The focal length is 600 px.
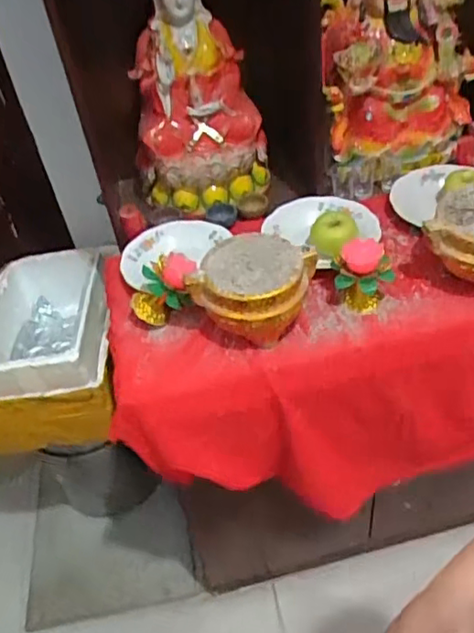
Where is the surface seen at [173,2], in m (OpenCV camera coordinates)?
(-0.117, -0.580, 1.087)

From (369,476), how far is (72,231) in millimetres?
1056

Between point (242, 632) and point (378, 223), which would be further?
point (242, 632)

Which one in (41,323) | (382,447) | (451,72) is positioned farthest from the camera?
(41,323)

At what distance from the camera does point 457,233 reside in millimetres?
846

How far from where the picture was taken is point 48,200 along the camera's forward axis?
1.57 metres

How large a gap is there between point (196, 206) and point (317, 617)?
95.8 centimetres

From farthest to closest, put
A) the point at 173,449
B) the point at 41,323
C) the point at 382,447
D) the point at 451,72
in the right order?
the point at 41,323
the point at 451,72
the point at 382,447
the point at 173,449

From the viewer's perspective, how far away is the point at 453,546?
142.6 cm

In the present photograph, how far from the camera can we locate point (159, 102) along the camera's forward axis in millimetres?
1084

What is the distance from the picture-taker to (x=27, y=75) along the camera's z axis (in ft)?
3.99

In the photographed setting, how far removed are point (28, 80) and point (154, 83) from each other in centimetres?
32.8

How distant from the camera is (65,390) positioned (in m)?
1.07

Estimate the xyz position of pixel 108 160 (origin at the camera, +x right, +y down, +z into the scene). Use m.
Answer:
(-0.238, -0.289, 1.101)

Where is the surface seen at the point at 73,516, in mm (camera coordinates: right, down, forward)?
(-400, 488, 1482)

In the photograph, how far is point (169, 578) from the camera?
1482mm

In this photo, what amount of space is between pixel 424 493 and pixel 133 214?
2.825 ft

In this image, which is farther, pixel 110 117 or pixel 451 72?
pixel 451 72

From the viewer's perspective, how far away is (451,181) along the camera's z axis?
1.03 meters

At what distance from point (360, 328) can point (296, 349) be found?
11.3cm

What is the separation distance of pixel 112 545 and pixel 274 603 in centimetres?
41.8

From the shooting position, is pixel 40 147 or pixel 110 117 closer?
pixel 110 117

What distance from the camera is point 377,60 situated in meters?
1.07
